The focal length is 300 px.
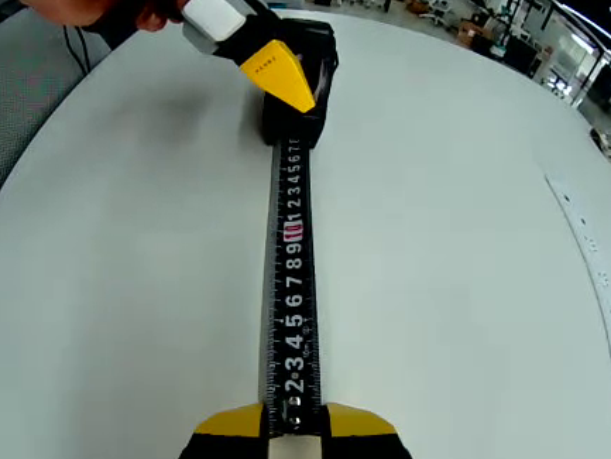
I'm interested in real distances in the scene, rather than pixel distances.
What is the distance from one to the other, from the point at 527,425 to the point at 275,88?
256 mm

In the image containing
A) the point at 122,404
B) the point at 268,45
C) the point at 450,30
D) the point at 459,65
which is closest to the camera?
the point at 122,404

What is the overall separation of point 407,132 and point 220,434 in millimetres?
259

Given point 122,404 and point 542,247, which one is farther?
point 542,247

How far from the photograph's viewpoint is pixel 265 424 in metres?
0.086

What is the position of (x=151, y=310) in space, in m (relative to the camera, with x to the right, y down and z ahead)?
(-0.079, 0.040, 0.135)

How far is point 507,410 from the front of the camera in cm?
12.2

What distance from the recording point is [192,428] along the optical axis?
0.106 meters

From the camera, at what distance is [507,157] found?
264mm

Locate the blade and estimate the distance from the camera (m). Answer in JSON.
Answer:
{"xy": [292, 269], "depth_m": 0.146}

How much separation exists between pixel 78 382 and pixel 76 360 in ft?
0.038

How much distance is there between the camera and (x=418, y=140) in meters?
0.244

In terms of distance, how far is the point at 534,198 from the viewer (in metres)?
0.234

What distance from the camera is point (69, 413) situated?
9.5 centimetres

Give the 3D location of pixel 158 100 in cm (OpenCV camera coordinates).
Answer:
(-13.7, -12.7, 24.2)

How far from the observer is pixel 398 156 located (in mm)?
226

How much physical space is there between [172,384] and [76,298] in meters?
0.079

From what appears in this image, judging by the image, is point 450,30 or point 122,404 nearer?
point 122,404
